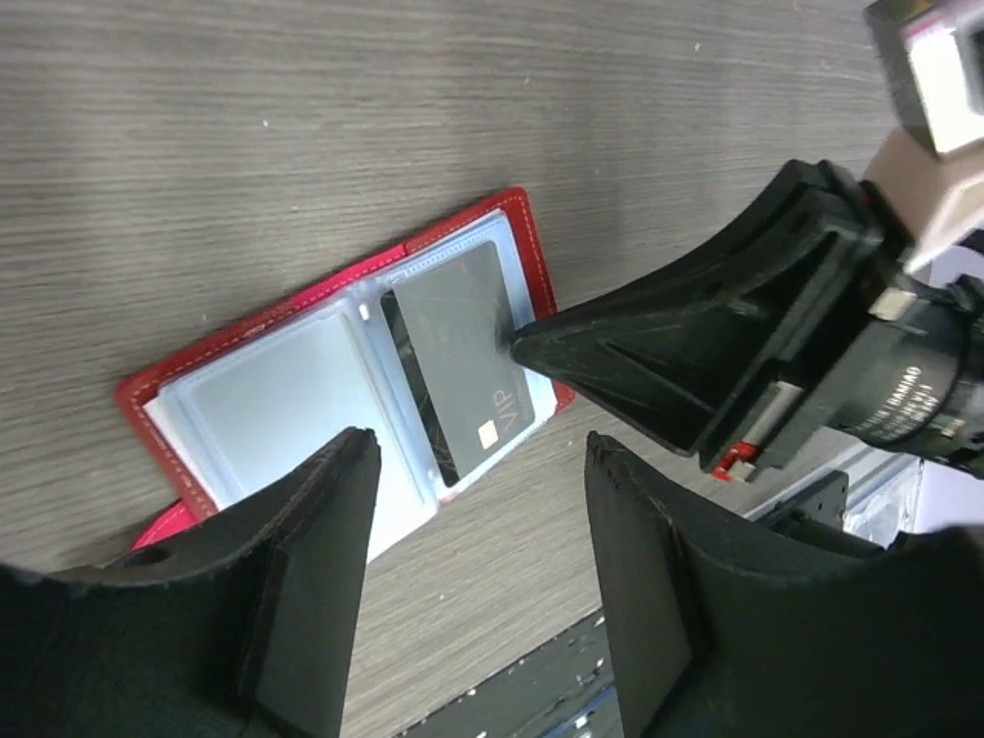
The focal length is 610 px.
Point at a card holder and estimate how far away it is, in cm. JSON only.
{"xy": [226, 411], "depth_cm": 18.7}
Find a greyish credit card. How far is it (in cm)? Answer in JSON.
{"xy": [449, 315], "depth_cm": 22.4}
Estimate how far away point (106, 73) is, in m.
0.16
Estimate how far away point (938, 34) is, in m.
0.15
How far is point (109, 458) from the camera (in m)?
0.17
